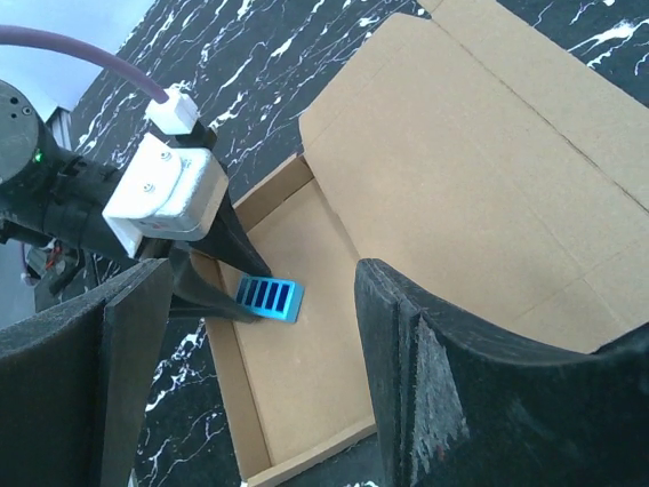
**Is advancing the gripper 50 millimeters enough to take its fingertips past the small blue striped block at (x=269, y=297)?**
No

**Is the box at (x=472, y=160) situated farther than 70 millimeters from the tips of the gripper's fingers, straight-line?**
Yes

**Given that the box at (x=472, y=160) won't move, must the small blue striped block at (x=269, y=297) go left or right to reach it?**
Right

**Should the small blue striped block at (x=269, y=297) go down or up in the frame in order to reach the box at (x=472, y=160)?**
Up

